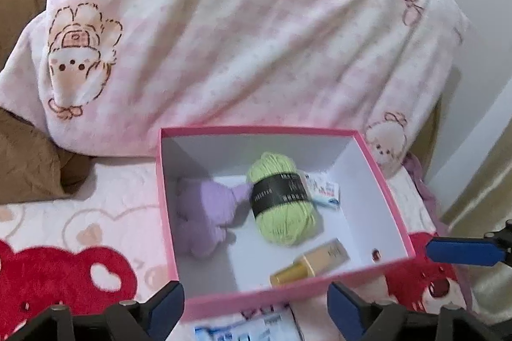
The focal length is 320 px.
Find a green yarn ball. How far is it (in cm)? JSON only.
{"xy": [284, 201], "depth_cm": 38.3}
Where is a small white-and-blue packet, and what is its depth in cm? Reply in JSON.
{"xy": [324, 191], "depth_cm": 47.1}
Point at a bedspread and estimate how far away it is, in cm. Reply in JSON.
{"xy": [49, 223], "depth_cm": 35.2}
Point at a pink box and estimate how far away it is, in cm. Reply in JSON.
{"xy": [384, 189], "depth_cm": 39.8}
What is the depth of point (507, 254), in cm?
15.5
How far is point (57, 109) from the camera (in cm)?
30.2
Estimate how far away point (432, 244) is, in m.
0.196
